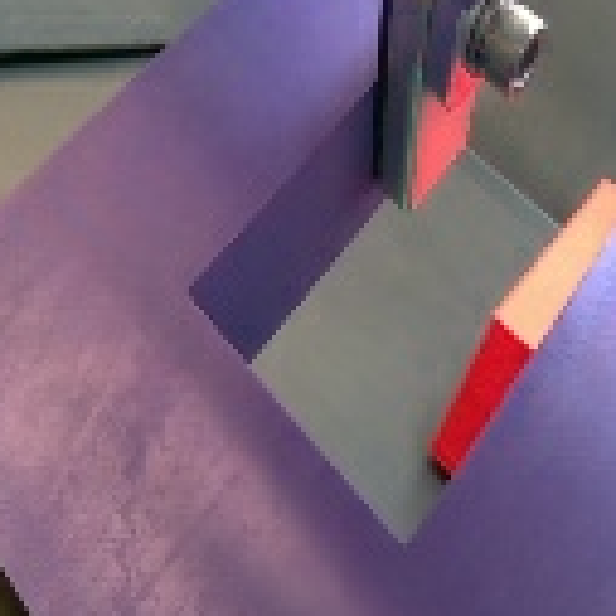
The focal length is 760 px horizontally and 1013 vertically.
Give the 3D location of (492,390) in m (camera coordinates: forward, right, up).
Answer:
(0.268, 0.065, -0.021)

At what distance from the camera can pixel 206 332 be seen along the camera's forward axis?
0.107 m

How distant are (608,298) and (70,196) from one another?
3.18 inches

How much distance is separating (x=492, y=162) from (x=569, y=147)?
55 millimetres

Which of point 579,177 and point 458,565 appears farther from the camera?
point 579,177

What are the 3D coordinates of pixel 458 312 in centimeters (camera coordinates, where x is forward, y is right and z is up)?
(38.1, 7.6, -0.1)

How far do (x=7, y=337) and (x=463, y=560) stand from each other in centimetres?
6.6

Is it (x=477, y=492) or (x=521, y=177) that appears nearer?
(x=477, y=492)

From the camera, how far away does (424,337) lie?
0.350 m

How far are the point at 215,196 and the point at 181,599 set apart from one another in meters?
0.045

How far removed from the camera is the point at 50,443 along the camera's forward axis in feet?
0.330

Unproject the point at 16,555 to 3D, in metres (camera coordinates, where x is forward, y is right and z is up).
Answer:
(0.095, -0.036, -0.023)

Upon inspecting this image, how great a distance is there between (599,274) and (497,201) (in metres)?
0.416

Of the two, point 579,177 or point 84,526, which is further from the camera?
point 579,177

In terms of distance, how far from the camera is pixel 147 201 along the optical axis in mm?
115

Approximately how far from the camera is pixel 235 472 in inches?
3.87

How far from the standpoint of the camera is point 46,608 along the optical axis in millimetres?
93

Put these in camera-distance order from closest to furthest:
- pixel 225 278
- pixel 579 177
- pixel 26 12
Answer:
pixel 225 278 < pixel 26 12 < pixel 579 177

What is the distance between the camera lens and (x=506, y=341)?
26.1 cm

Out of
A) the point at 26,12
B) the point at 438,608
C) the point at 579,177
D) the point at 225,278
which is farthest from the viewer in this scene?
the point at 579,177

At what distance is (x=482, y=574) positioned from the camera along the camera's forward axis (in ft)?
0.303

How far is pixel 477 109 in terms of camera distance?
21.79 inches

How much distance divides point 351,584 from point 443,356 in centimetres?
25.9
